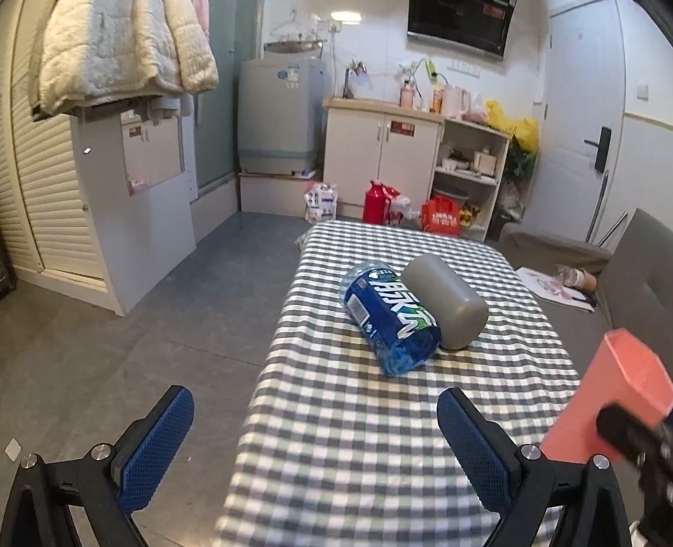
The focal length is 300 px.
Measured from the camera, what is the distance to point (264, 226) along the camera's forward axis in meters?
1.830

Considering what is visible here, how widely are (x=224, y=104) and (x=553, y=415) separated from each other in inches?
79.79

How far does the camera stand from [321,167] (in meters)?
1.990

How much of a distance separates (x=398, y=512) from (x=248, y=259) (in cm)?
140.7

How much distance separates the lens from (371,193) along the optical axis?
1.597 m

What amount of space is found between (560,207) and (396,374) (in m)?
1.855

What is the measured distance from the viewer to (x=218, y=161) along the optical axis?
5.471 feet

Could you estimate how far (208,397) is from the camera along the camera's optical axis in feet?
2.489

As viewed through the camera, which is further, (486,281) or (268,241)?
(268,241)

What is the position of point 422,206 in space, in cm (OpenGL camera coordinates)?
(56.5, 44.6, -187.6)

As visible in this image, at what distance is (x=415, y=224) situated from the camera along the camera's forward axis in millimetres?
1881

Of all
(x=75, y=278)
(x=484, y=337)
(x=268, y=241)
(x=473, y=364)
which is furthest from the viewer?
(x=268, y=241)

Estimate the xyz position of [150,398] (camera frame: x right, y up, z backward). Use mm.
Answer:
(-561, -367, -712)

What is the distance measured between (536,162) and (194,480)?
2594 millimetres

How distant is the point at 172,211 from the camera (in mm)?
1253

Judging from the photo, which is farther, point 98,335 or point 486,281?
point 98,335

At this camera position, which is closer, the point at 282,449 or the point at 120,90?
the point at 282,449

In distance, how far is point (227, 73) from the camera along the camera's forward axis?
1480mm

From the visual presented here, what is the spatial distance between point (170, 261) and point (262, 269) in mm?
470

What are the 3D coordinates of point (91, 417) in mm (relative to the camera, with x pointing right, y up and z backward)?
(-743, -418, -589)

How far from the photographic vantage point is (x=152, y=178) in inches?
41.76

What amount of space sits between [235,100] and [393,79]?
112.6 cm

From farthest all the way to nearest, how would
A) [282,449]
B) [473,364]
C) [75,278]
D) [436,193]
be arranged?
[436,193], [75,278], [473,364], [282,449]
